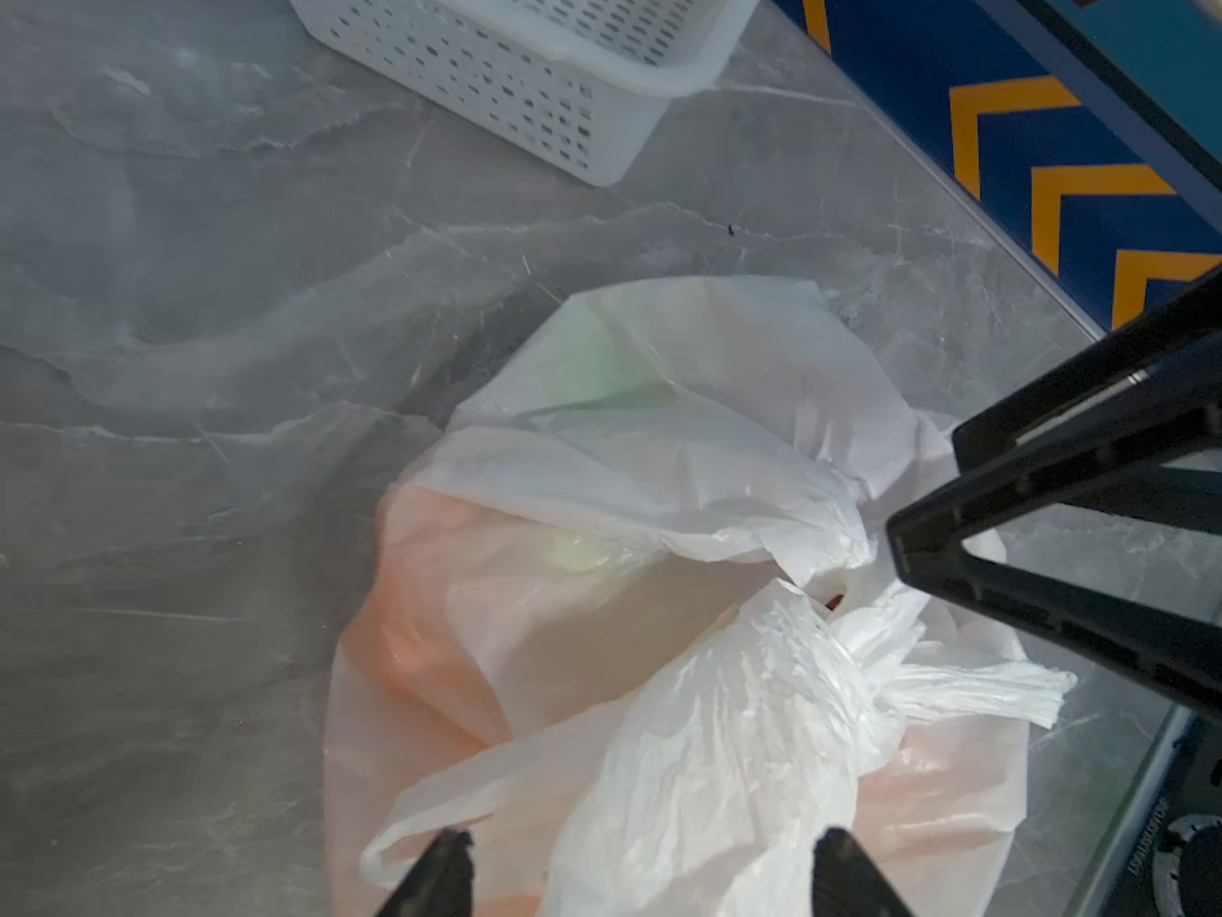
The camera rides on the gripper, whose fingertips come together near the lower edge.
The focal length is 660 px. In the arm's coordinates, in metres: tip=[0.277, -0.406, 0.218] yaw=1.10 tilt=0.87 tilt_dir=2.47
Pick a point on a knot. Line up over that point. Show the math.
Knot: at (865, 650)
Going straight down, the gripper lands at: (587, 842)
Offset right in the picture ≈ 0.086 m
Offset up in the picture ≈ 0.043 m
Picture right, in the arm's axes = (cos(yaw), sin(yaw)) = (cos(1.10), sin(1.10)) = (0.454, 0.891)
Picture up, in the arm's axes = (-sin(yaw), cos(yaw)) = (-0.891, 0.454)
Move = offset right × picture right + offset up × picture up = 0.086 × (0.454, 0.891) + 0.043 × (-0.891, 0.454) = (0.001, 0.096) m
New position = tip + move = (0.277, -0.406) + (0.001, 0.096) = (0.278, -0.310) m
Length of the move = √(0.001² + 0.096²) = 0.096 m
Lined up before the move (within 0.02 m)? 0.096 ≥ 0.02, so no
